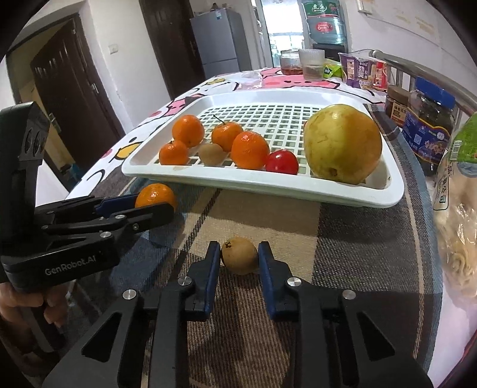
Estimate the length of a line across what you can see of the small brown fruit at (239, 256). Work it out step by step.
Real span ≈ 2.6 cm
Opposite edges: (239, 236), (239, 275)
Apparent span = 275 − 236 = 39 px
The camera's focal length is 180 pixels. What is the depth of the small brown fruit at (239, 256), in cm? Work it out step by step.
Depth = focal length × real span ÷ apparent span = 180 × 2.6 ÷ 39 = 12.0 cm
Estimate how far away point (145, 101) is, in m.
1.421
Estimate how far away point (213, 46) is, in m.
1.667
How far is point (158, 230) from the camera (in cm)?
16.5
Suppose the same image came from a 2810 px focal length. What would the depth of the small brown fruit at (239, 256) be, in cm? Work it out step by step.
Depth = focal length × real span ÷ apparent span = 2810 × 2.6 ÷ 39 = 187.3 cm
